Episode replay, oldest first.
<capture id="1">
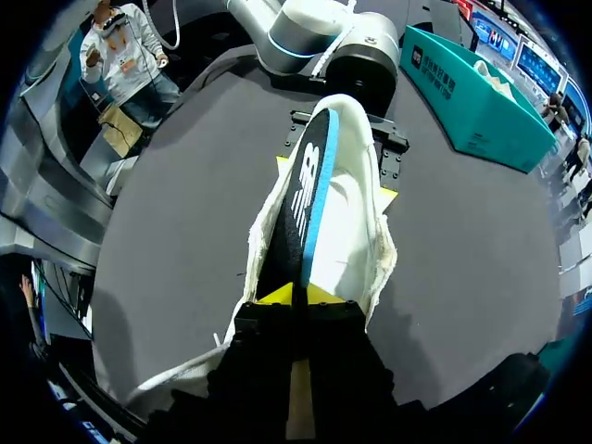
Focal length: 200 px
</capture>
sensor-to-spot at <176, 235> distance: 221 millimeters.
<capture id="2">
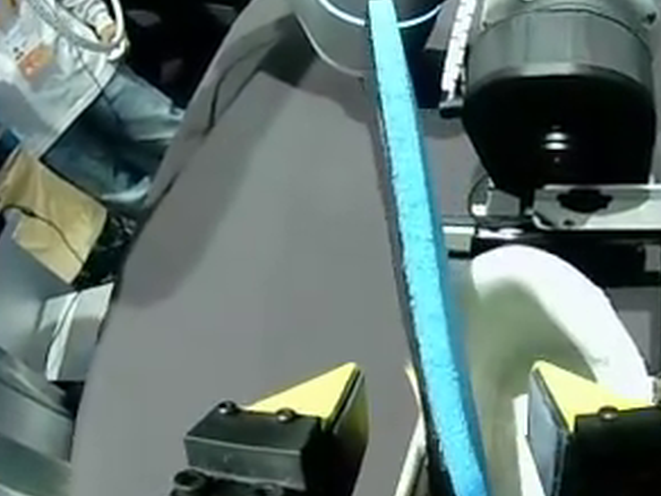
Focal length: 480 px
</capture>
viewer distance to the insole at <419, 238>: 91 millimeters.
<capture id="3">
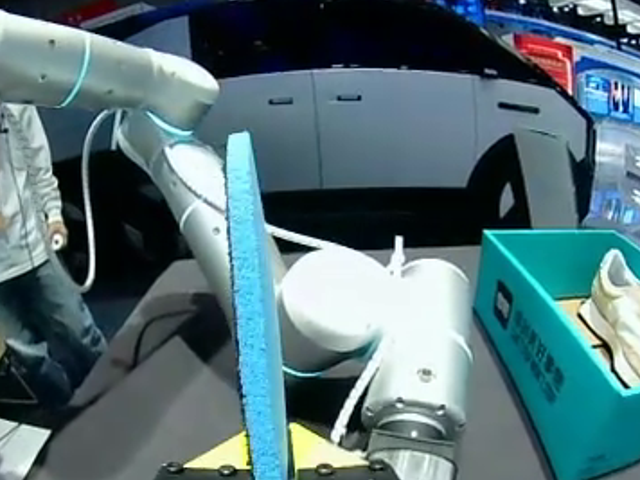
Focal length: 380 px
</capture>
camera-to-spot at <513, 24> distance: 4789 millimeters.
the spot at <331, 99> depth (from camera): 2314 millimeters.
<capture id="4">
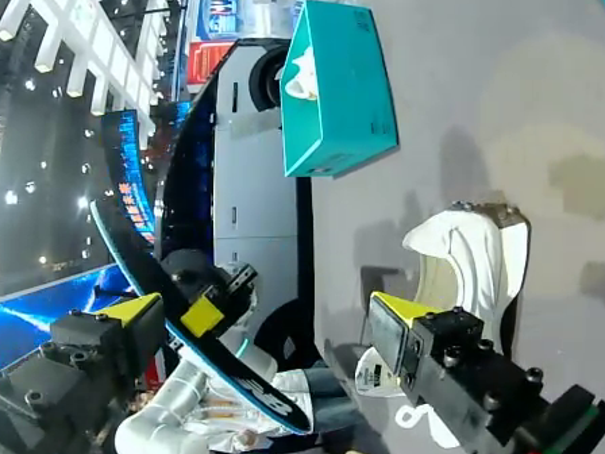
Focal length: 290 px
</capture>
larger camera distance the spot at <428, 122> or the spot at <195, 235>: The spot at <195, 235>.
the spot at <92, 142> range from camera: 5142 millimeters.
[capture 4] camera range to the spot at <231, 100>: 2592 millimeters.
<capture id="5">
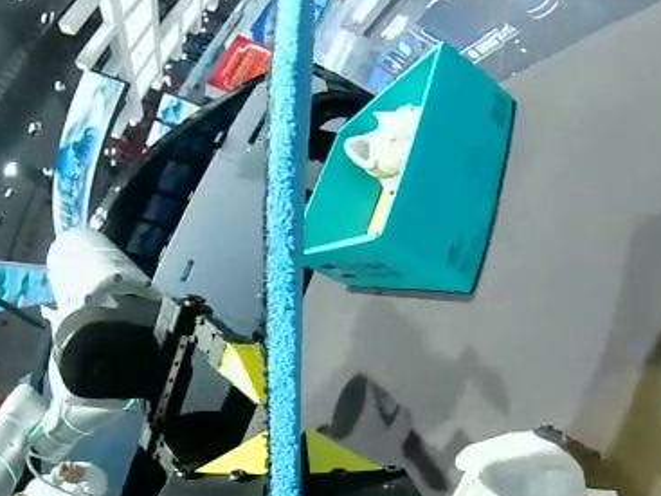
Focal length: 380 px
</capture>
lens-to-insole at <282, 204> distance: 71 millimeters.
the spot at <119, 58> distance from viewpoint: 5651 millimeters.
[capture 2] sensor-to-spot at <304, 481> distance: 83 millimeters.
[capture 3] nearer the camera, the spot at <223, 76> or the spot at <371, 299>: The spot at <371, 299>.
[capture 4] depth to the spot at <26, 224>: 3469 millimeters.
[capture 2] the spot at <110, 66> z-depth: 1182 millimeters.
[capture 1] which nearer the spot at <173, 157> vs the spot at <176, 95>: The spot at <173, 157>.
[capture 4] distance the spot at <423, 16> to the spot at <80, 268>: 7190 millimeters.
